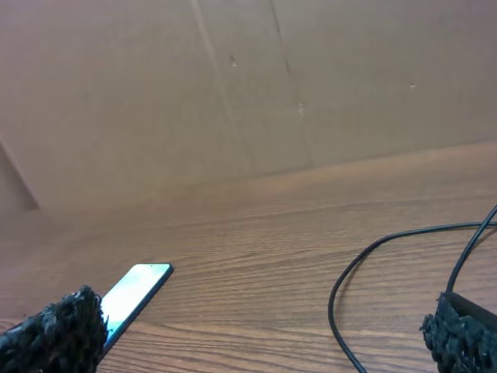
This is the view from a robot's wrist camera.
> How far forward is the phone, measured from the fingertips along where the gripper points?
25.7 cm ahead.
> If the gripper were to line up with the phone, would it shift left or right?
Left, I think.
